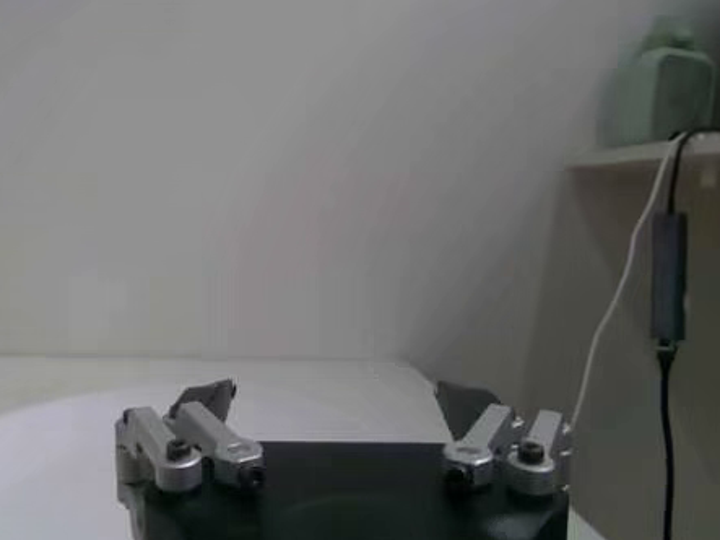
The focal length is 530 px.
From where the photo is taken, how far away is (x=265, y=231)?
25.72 inches

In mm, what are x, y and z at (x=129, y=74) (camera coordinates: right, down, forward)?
(-267, -226, 588)

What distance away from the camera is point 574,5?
71.2cm

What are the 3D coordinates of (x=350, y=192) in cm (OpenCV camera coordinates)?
(-1.4, -9.7, 67.4)

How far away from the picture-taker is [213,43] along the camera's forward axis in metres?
0.606

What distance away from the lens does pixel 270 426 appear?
47.0cm

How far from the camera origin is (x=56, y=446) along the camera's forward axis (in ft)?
1.224

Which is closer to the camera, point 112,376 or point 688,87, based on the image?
point 112,376

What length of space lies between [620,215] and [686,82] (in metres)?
0.183

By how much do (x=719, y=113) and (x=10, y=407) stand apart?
2.849 feet

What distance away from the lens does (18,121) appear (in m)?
0.567

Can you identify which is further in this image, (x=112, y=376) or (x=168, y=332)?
(x=168, y=332)

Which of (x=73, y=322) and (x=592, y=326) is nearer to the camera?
(x=73, y=322)

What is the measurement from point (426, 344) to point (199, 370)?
302mm

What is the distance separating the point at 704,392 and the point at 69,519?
852 millimetres

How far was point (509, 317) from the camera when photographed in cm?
75.5

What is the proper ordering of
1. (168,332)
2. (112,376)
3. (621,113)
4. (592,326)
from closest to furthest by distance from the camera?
1. (112,376)
2. (168,332)
3. (621,113)
4. (592,326)

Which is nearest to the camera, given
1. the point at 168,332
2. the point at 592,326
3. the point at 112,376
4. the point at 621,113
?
the point at 112,376

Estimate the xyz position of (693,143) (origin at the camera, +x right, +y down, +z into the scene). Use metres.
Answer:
(0.314, -0.120, 0.531)

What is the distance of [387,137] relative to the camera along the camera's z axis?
2.217 feet

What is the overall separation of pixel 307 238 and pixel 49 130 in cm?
32.6

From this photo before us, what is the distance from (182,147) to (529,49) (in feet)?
1.506

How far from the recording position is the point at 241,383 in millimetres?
581
